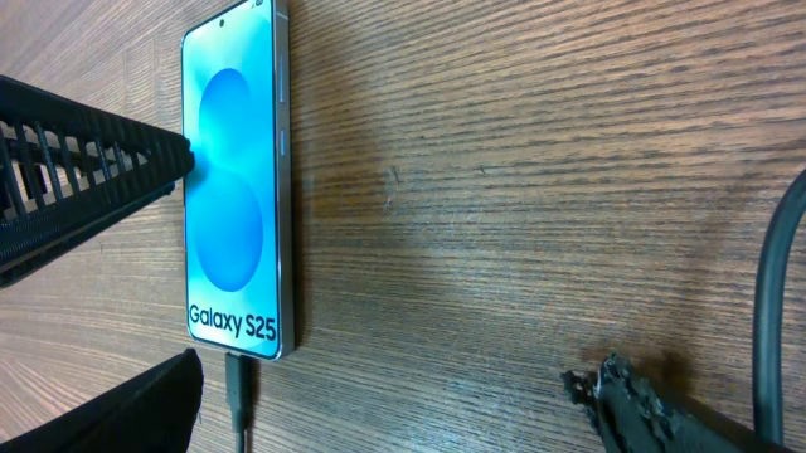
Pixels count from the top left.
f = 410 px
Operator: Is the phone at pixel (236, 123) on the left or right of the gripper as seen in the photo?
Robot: left
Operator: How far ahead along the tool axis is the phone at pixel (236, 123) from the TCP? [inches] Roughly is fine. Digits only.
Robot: 4
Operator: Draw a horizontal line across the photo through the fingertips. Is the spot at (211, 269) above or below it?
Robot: above
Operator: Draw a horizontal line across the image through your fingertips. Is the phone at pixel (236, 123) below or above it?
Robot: above
